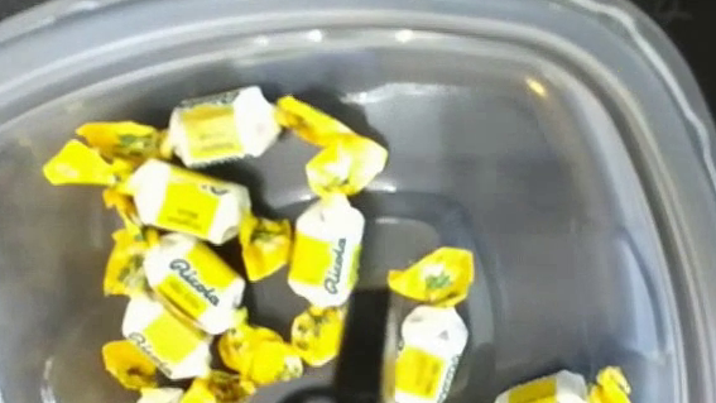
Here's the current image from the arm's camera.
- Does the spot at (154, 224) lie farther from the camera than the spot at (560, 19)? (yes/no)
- Yes
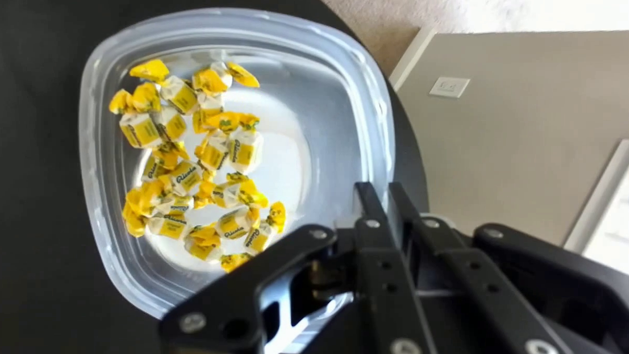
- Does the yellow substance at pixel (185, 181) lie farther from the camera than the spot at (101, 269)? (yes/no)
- No
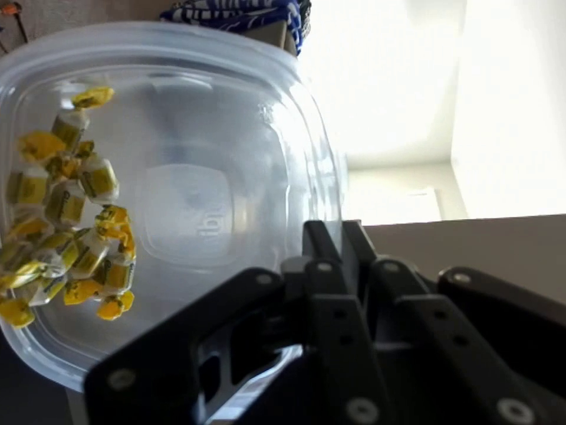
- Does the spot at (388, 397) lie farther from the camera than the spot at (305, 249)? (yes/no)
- No
